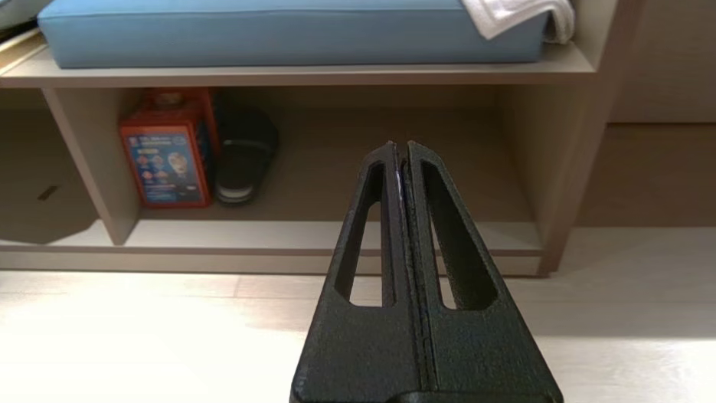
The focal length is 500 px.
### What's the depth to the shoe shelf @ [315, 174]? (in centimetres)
107.2 centimetres

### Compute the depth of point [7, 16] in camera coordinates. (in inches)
29.1 inches

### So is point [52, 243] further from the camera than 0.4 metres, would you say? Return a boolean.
true

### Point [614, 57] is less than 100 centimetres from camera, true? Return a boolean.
true

